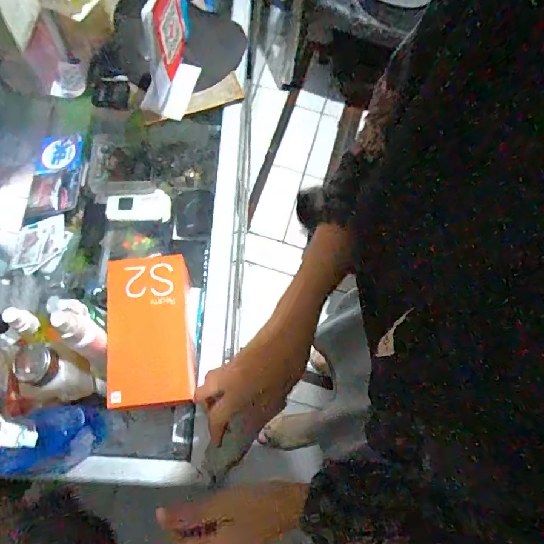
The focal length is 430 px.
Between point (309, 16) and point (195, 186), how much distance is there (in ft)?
3.92

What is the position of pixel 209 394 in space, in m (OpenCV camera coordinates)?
(-0.064, 0.124, 0.424)

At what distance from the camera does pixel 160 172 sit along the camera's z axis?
775 millimetres

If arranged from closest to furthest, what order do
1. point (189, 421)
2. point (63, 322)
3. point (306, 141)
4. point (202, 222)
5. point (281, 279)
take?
point (63, 322) < point (189, 421) < point (202, 222) < point (281, 279) < point (306, 141)

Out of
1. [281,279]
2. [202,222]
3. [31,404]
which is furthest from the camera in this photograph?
[281,279]

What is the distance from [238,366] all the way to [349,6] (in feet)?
4.56

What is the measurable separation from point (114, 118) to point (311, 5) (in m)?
0.95

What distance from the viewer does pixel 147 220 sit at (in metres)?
0.73

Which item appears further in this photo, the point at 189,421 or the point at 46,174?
the point at 46,174

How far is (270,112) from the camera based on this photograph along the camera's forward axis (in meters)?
1.88

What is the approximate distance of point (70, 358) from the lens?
0.45 metres

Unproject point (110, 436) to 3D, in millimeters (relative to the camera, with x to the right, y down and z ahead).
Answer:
(-218, 222, 555)

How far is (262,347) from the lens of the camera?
1.402 ft

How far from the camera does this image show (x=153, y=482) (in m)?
0.46

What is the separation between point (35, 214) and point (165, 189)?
37.6 cm

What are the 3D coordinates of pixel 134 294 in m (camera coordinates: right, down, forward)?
(-0.161, 0.026, 0.492)

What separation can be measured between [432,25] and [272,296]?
104.4cm

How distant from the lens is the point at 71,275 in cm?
86.9

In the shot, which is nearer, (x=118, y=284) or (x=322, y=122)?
(x=118, y=284)

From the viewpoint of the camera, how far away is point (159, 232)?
741mm

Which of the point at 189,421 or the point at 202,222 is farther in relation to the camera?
the point at 202,222

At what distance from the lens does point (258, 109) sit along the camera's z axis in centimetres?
185.3

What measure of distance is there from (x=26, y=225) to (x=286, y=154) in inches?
40.21
